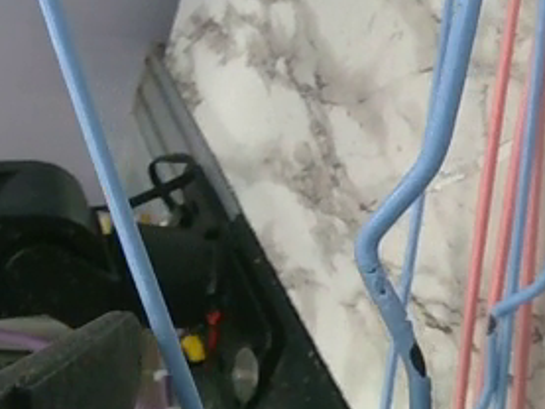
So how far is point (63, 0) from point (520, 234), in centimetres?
around 52.8 cm
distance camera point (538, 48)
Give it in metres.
around 0.242 m
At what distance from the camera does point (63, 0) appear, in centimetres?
around 67.3 cm
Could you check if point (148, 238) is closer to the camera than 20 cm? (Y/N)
N
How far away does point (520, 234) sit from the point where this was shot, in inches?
around 9.5 in
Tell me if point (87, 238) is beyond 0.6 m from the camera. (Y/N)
N
